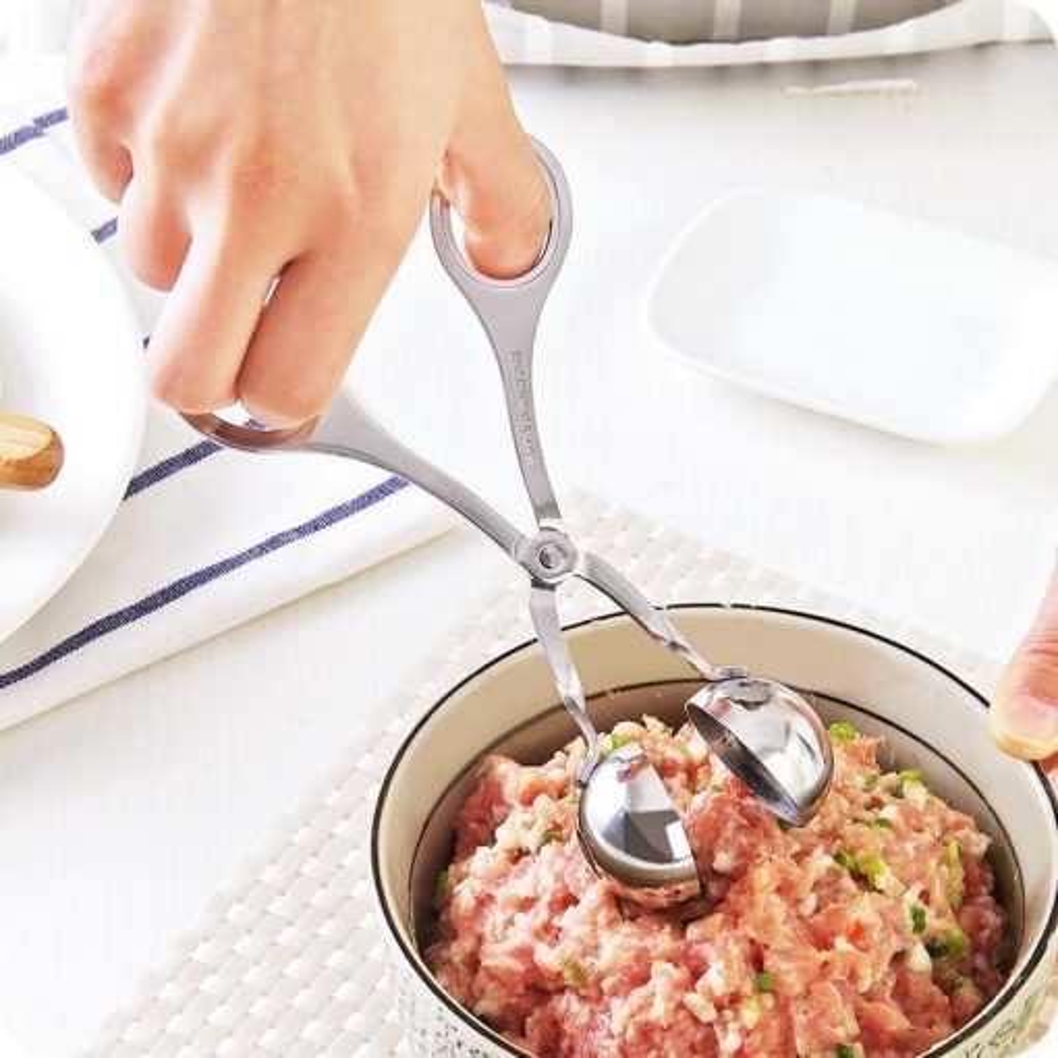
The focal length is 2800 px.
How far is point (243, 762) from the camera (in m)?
0.783
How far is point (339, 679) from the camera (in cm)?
80.6
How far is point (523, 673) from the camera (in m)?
0.675
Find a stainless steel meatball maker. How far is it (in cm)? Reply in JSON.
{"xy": [548, 561], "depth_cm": 66.6}
